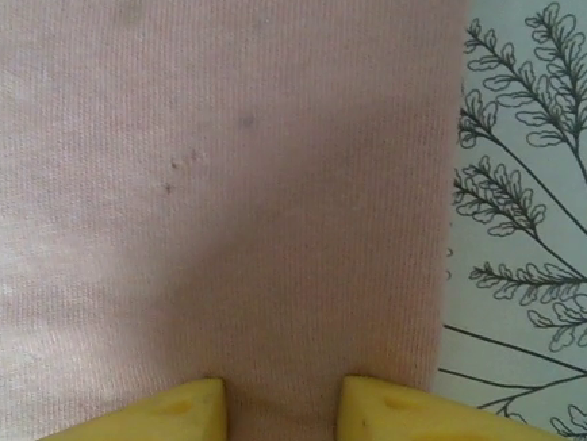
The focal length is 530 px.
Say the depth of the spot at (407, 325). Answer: 8.8 cm.
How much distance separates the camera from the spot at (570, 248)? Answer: Somewhere near 8.5 cm.
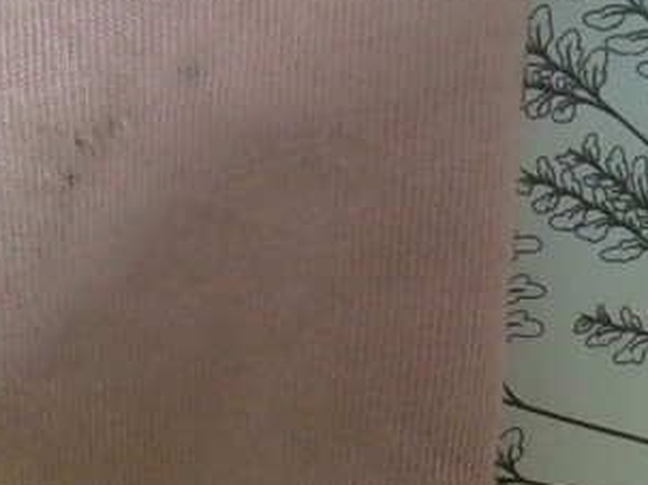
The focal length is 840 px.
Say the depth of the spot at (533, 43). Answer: 8.5 cm.
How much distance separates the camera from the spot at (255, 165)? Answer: Somewhere near 8.6 cm.
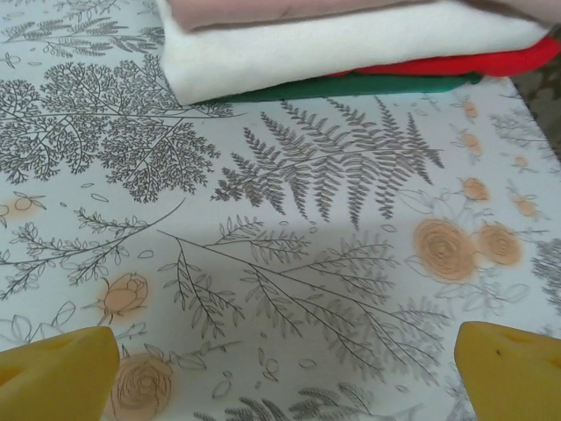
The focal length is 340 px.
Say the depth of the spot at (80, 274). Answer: 15.2 cm.
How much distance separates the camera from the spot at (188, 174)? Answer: Somewhere near 18.8 cm.
